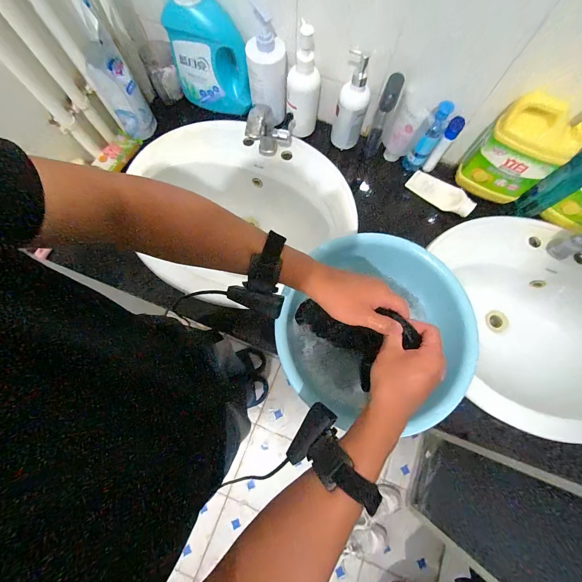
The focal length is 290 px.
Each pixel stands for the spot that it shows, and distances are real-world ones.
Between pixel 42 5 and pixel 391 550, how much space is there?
1866 millimetres

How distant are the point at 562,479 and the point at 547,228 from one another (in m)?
0.63

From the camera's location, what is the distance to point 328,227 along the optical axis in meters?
0.73

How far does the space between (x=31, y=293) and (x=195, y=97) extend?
61.3 centimetres

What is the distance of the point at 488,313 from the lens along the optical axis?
74.6cm

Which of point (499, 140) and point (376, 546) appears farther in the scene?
point (376, 546)

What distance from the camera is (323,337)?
0.56 meters

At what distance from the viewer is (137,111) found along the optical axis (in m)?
0.65

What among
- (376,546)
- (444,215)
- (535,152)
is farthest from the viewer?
(376,546)

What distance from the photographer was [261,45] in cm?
57.4

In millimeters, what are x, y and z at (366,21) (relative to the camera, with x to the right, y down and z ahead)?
(138, -490, 518)

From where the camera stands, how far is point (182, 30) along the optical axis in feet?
1.91

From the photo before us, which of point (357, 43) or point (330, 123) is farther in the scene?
point (330, 123)

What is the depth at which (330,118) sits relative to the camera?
71.6 cm

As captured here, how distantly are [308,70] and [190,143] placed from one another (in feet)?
1.05

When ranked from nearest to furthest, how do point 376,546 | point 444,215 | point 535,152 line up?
point 535,152 → point 444,215 → point 376,546

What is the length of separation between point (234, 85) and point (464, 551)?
1.48m

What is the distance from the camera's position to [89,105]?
24.04 inches

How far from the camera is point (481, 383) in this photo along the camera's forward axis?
57.5 centimetres

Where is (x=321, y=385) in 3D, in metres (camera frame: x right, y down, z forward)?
(0.055, 0.175, 0.527)

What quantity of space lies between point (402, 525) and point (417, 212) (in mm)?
1246

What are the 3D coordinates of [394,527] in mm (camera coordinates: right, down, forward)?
(426, 978, 1177)
